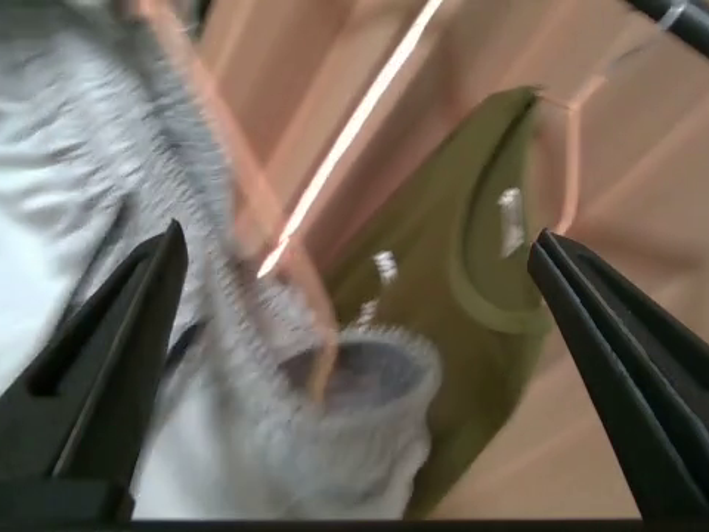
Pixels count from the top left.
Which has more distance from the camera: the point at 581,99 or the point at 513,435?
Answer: The point at 513,435 is further away.
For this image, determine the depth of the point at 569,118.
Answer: Close to 440 mm.
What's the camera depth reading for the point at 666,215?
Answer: Roughly 441 mm from the viewpoint.
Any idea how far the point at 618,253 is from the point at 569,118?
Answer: About 140 mm.
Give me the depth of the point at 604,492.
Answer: Around 608 mm.
